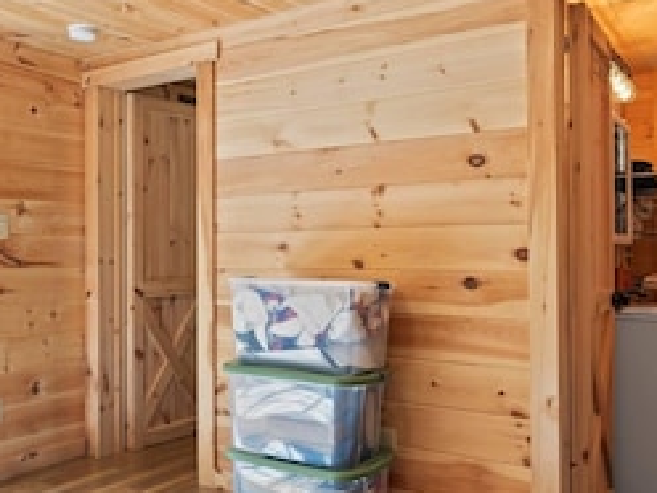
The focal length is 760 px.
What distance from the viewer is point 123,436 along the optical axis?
4275 millimetres

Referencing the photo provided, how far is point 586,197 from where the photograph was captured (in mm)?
3339

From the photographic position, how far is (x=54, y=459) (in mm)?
3938

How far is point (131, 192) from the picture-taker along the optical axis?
4274 mm

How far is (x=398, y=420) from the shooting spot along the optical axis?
324 cm

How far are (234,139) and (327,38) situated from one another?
626 millimetres

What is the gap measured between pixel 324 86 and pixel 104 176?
1465 mm

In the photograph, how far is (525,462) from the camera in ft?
9.89

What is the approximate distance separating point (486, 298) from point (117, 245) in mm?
2126

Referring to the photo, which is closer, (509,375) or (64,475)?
(509,375)

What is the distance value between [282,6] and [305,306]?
133 centimetres

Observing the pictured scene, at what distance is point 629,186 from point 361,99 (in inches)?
79.0

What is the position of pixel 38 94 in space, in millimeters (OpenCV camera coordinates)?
(-1552, -818, 3861)

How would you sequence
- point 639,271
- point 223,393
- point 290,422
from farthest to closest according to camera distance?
point 639,271 → point 223,393 → point 290,422

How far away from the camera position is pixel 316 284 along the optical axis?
3.00 metres

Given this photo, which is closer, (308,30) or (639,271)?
(308,30)

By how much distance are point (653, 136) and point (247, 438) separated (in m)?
3.68

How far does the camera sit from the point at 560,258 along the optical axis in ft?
9.79

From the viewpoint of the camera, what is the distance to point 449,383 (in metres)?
3.15

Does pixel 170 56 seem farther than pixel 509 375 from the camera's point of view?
Yes

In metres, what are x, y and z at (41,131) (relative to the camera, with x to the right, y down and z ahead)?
(-1.55, -0.62, 3.88)

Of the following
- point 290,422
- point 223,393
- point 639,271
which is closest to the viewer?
point 290,422

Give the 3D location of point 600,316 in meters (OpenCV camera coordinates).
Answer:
(1.11, 0.30, 3.57)
